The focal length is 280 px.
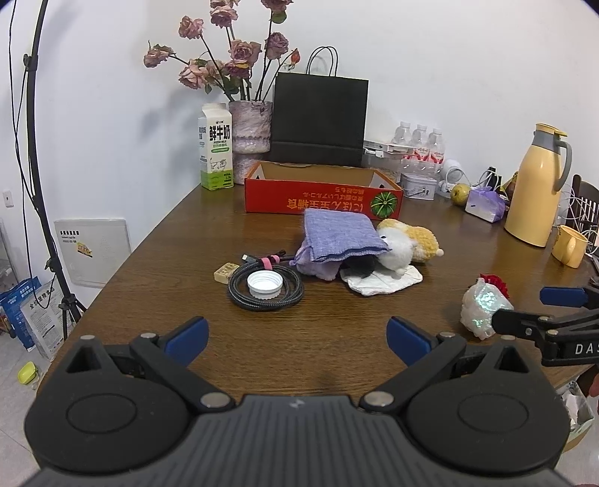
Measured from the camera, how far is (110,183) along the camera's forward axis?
0.843 metres

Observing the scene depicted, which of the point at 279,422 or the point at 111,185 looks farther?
the point at 111,185

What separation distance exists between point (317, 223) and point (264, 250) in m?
0.102

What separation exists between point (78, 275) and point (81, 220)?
0.976ft

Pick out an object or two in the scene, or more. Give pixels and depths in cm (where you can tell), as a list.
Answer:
- folded purple woven cloth (342,234): 34.1 cm
- red cardboard box (322,199): 55.2 cm
- coiled braided black cable (265,305)
- small beige adapter (225,272): 34.3 cm

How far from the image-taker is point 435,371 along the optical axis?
0.230 feet

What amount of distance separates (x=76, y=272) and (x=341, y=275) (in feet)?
4.121

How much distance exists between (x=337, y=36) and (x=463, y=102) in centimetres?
48.9

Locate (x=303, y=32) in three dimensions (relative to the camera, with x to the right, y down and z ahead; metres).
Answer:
(0.017, -0.665, 0.663)

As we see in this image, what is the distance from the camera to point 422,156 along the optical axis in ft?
2.641

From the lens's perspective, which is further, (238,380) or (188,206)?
(188,206)

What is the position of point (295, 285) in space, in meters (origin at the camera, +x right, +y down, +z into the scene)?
(-0.003, 0.041, 0.326)

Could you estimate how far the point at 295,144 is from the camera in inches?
28.62

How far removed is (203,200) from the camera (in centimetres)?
63.1

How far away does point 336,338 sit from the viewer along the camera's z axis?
0.879 ft

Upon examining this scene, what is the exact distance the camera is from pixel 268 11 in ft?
2.042

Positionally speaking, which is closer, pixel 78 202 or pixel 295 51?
pixel 295 51

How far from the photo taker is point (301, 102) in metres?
0.680
